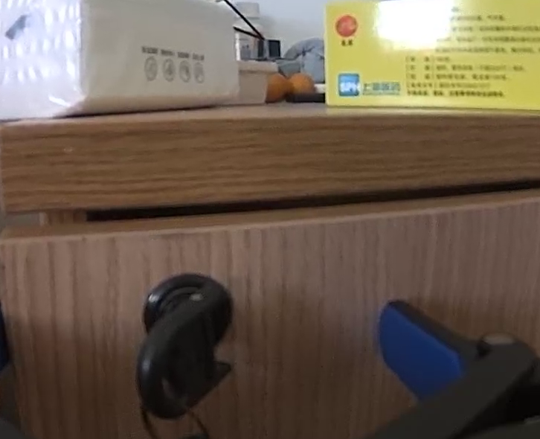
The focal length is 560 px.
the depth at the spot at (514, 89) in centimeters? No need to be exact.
23
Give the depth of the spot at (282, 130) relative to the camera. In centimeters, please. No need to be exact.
16
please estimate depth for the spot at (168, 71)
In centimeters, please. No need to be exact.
22
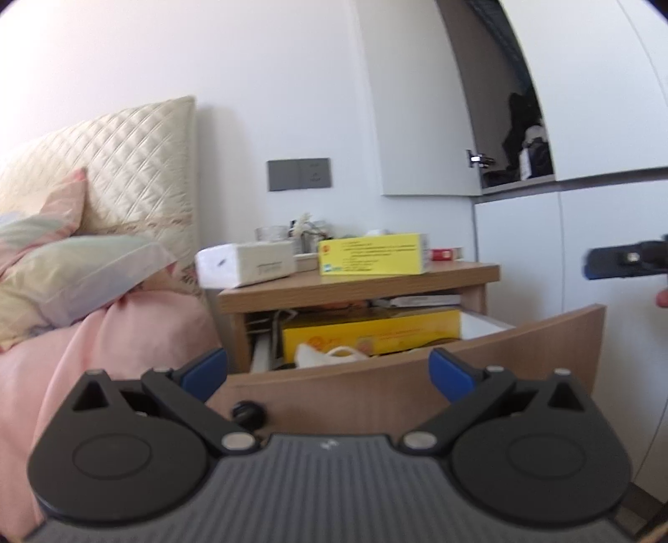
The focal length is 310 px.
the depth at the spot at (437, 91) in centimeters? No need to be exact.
83
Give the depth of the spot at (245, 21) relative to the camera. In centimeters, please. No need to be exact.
70
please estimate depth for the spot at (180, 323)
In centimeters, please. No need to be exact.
43
